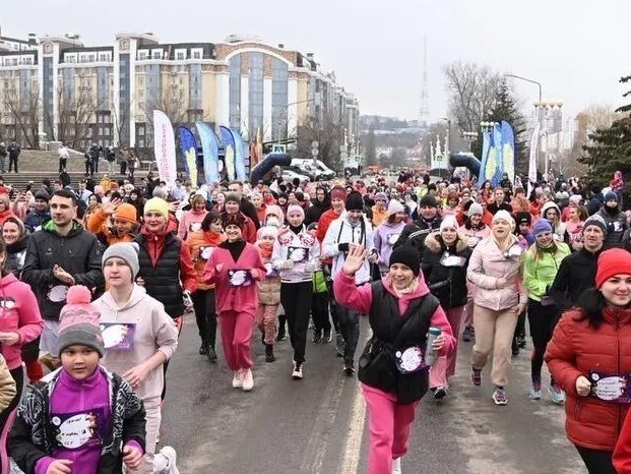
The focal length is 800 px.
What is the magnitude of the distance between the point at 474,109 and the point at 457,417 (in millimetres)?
66255

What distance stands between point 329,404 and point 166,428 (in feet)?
5.41

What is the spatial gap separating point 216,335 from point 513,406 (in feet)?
16.3

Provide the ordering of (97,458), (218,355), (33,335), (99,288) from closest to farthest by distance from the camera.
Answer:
(97,458) < (33,335) < (99,288) < (218,355)

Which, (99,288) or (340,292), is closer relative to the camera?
(340,292)

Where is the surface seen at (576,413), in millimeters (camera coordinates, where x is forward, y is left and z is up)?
(4323, -1436, -969)

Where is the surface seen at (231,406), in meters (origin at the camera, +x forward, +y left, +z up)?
(8.13, 0.83, -1.69)

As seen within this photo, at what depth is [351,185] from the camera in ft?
67.9

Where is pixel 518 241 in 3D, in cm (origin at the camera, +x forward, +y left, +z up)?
(835, -215, -5)

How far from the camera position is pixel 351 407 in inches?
315

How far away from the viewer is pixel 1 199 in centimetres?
1076

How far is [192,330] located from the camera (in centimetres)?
1260

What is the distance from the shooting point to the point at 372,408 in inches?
208

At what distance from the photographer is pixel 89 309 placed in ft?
14.7

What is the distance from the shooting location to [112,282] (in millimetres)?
5232

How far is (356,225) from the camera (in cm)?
954

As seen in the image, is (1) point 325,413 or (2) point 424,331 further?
(1) point 325,413

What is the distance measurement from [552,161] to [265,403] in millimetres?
72857

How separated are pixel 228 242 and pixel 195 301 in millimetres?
1752

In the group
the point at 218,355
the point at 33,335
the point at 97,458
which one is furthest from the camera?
the point at 218,355

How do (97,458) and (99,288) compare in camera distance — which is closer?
(97,458)

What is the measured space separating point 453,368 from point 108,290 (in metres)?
4.61

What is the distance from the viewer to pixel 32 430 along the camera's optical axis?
12.4 feet
